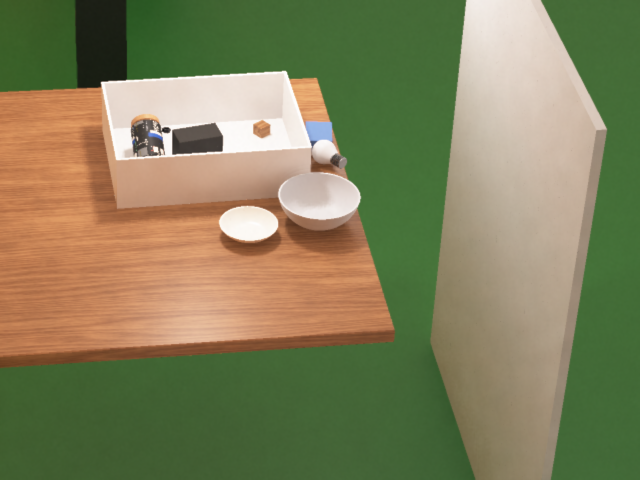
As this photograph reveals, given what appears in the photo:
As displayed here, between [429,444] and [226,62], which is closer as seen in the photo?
[429,444]

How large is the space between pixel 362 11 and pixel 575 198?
2803mm

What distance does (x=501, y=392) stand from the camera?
430.2cm

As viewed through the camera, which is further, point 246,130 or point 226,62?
point 226,62

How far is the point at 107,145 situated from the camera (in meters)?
4.134

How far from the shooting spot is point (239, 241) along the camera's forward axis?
12.827 ft

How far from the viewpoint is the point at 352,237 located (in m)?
3.965

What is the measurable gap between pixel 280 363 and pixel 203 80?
96.2 cm

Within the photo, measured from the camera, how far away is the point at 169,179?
3.988m

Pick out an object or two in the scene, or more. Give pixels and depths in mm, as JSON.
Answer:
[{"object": "jar", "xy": [147, 136], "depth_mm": 4082}, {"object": "bulb", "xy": [328, 154], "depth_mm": 4139}]

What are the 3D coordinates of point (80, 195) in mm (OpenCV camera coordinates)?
(-494, -92, 4037)

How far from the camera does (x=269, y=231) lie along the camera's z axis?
395.0 centimetres

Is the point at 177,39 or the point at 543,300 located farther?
the point at 177,39

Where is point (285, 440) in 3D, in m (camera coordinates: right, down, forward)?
(-0.082, 0.479, 4.670)

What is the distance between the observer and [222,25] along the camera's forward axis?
6.249 m

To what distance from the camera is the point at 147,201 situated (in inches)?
157.85

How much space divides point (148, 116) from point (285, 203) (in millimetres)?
364

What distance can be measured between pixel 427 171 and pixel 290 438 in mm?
1227
